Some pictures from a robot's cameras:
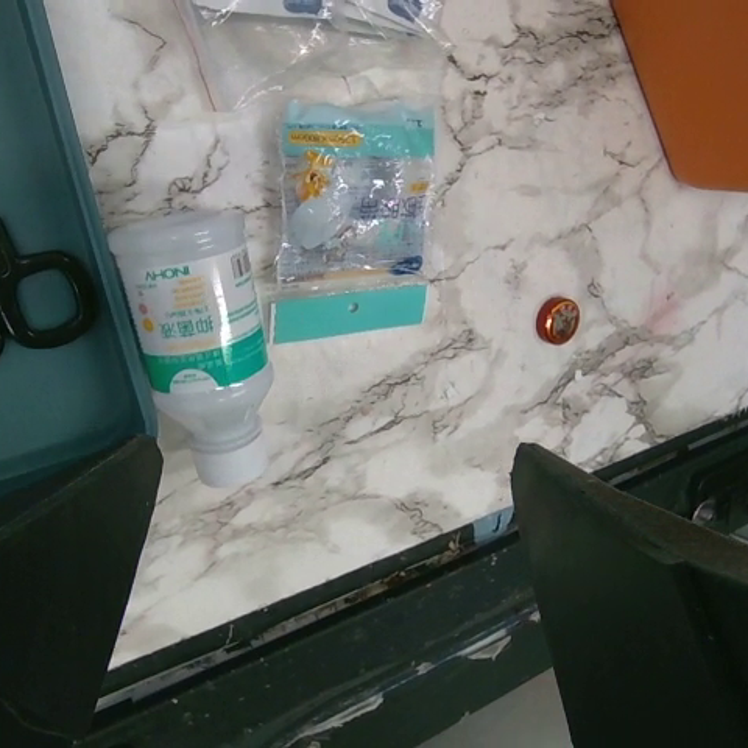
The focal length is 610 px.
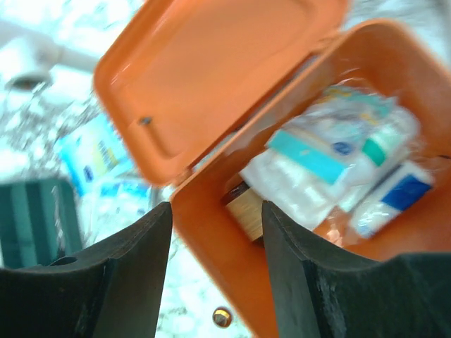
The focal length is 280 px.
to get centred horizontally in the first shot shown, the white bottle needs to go right.
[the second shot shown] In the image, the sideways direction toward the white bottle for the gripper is right.
